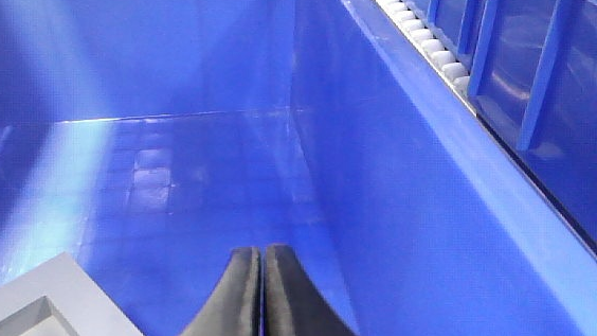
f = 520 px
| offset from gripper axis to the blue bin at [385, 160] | 0.065 metres to the right, 0.026 metres down. |
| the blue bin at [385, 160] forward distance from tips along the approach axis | 0.141 metres. |
